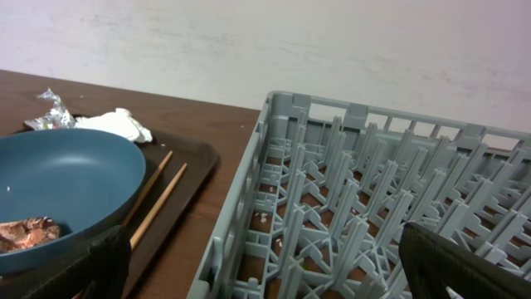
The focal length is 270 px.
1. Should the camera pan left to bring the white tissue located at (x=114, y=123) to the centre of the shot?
yes
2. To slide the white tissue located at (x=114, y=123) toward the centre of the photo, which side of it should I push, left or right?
left
